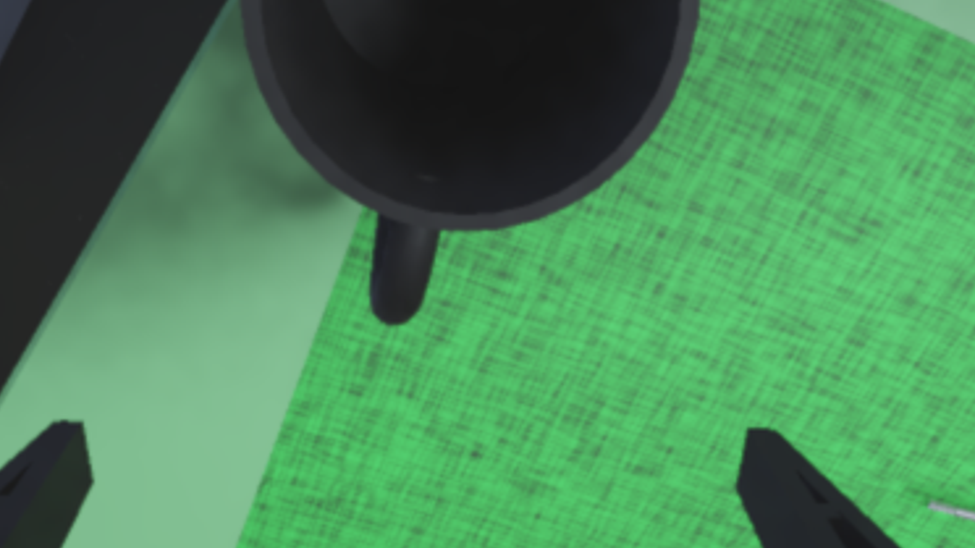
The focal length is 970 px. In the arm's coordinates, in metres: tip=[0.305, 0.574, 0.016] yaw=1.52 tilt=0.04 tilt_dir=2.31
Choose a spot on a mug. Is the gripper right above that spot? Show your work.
Mug: pixel (467, 38)
Going straight down, the gripper lands at: (411, 313)
Gap right in the image ≈ 0.015 m
Gap up in the image ≈ 0.040 m
Image right, in the arm's axes = (cos(yaw), sin(yaw)) = (cos(1.52), sin(1.52)) = (0.051, 0.999)
Image up, in the arm's axes = (-sin(yaw), cos(yaw)) = (-0.999, 0.051)
Move = gap right × image right + gap up × image up = 0.015 × (0.051, 0.999) + 0.040 × (-0.999, 0.051) = (-0.039, 0.017) m
Goal = tip + move = (0.305, 0.574) + (-0.039, 0.017) = (0.266, 0.591) m
Distance to move = √((-0.039)² + 0.017²) = 0.043 m
Lined up (within 0.02 m)? 0.043 ≥ 0.02, so no
